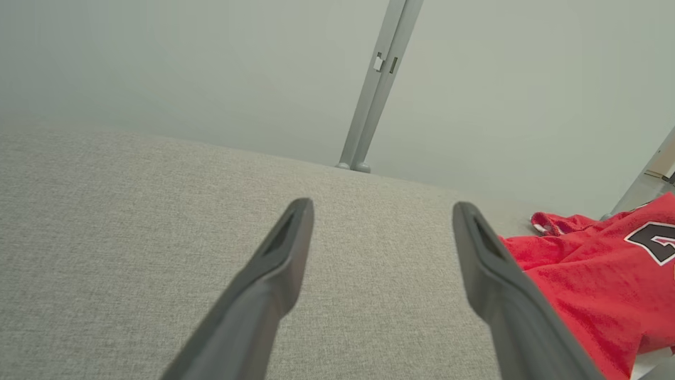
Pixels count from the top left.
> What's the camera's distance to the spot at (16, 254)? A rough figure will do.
I'd say 9 in.
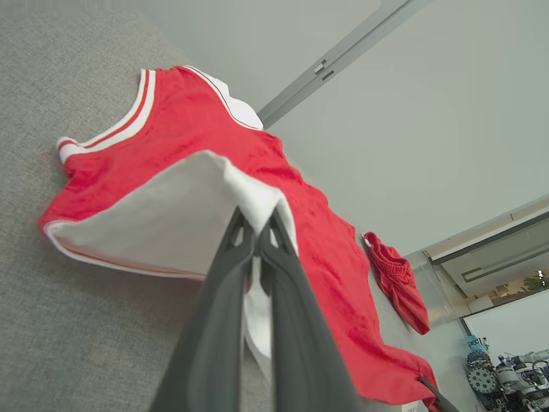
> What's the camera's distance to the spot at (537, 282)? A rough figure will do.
I'd say 145 in.
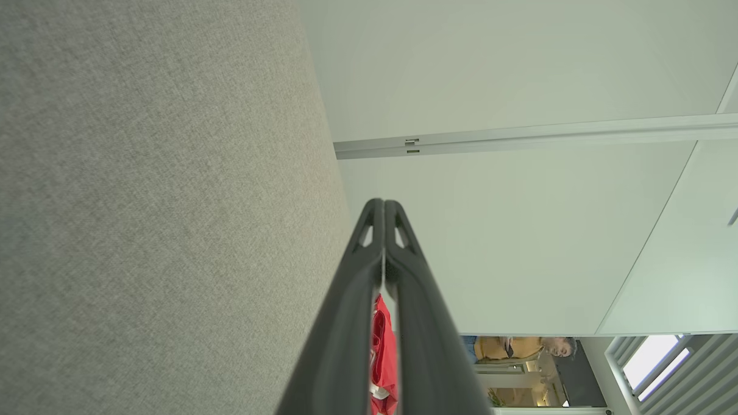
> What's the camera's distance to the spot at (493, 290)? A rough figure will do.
I'd say 45 in.
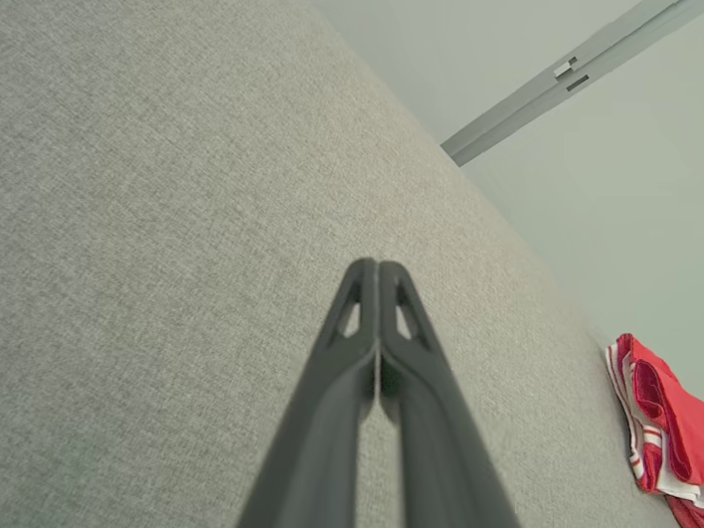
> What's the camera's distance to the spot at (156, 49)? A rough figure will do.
I'd say 9 in.
